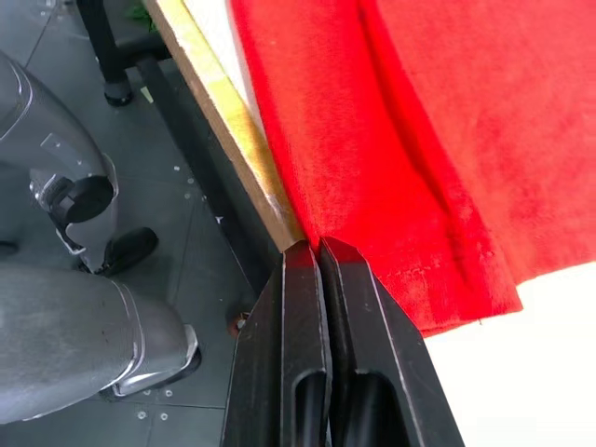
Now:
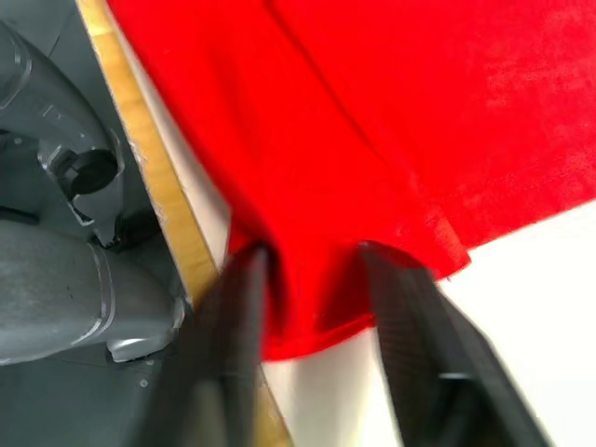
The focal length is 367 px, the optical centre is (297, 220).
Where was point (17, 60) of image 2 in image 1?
[19, 91]
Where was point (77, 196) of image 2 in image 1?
[70, 224]
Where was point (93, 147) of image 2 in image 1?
[90, 174]
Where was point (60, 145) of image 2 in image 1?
[54, 174]
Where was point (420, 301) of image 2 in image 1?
on the gripper
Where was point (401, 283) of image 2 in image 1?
on the gripper
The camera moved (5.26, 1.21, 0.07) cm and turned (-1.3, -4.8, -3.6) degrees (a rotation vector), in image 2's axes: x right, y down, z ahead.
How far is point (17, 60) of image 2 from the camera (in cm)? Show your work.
In image 1: (19, 91)
Lens distortion: small
Without the rotation = (19, 91) rotated by (1.3, 4.8, 3.6) degrees = (71, 74)
Shift in x = 71 − 17 = 54 px
Pixels from centre = 71 − 297 = -226 px
Depth = (focal length × move right − pixels from centre × move ahead) ÷ shift = (367 × 5.26 − (-226) × 0.07) ÷ 54 = (1930.42 − (-15.82)) ÷ 54 = 1946.24 ÷ 54 = 36.0 cm
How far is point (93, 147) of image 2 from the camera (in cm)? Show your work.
In image 1: (90, 174)
Lens distortion: small
Without the rotation = (90, 174) rotated by (1.3, 4.8, 3.6) degrees = (132, 156)
Shift in x = 132 − 93 = 39 px
Pixels from centre = 132 − 297 = -165 px
Depth = (focal length × move right − pixels from centre × move ahead) ÷ shift = (367 × 5.26 − (-165) × 0.07) ÷ 39 = (1930.42 − (-11.55)) ÷ 39 = 1941.97 ÷ 39 = 49.8 cm
